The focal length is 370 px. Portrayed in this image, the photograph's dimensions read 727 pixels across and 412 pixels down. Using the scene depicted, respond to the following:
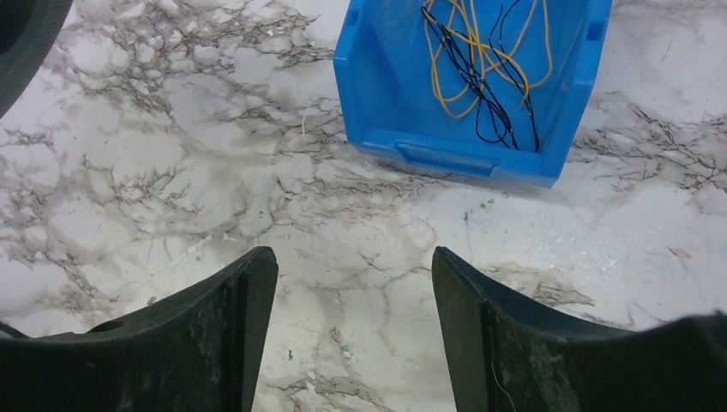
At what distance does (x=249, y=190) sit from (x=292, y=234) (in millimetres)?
68

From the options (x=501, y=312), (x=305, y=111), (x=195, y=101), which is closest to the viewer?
(x=501, y=312)

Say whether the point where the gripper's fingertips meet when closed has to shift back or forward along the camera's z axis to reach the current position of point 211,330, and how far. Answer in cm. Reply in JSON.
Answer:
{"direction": "back", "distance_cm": 6.1}

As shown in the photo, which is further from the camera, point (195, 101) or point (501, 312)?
point (195, 101)

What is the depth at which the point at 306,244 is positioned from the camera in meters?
0.345

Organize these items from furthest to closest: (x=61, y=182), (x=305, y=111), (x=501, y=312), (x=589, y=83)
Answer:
(x=61, y=182) → (x=305, y=111) → (x=589, y=83) → (x=501, y=312)

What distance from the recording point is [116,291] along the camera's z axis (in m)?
0.402

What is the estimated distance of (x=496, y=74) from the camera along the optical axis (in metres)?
0.312

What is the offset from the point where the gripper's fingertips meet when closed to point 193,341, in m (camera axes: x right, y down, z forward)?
(-0.032, 0.010, -0.070)

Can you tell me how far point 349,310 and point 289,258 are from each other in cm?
7.5

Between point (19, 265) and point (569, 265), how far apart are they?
607 mm

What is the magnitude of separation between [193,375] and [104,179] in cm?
45.3

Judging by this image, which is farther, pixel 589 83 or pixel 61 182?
pixel 61 182

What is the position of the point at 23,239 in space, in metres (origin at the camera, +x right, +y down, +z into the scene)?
(-0.427, 0.039, 0.459)

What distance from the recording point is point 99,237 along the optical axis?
0.422 m

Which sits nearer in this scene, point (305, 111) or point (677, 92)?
point (677, 92)

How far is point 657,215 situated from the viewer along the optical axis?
26.7cm

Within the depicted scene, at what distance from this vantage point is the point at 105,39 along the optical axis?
0.477 metres

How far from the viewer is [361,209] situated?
335mm

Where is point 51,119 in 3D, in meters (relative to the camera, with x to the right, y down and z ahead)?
(-0.411, -0.116, 0.481)

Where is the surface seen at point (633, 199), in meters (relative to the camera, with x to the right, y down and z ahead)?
(0.199, -0.006, 0.273)

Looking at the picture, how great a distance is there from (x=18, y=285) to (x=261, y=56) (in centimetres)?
40.6

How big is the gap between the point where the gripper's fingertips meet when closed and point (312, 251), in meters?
0.199

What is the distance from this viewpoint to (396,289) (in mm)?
313

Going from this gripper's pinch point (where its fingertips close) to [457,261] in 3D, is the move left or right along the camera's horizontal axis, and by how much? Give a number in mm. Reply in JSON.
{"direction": "right", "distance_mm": 35}

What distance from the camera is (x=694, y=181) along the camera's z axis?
10.40 inches

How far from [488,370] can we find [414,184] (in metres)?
0.250
